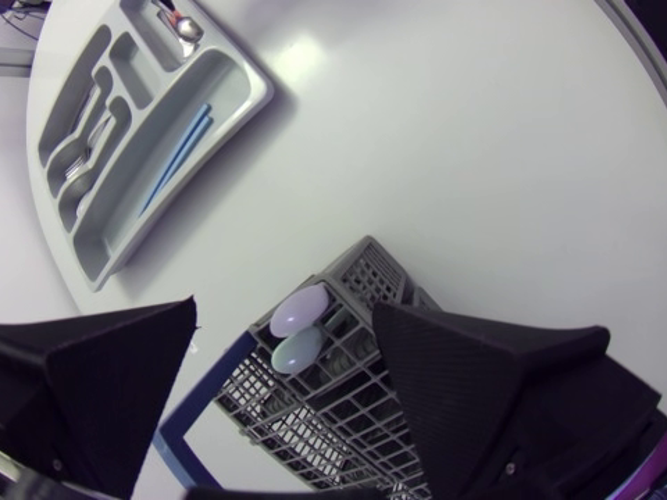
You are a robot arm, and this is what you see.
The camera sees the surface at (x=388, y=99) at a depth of 0.23 meters.
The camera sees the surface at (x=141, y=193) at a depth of 0.33 meters.
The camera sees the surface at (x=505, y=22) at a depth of 0.18 meters.
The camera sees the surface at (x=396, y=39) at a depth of 0.22 meters.
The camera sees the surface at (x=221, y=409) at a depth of 0.21 meters.
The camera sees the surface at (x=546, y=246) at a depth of 0.22 meters.
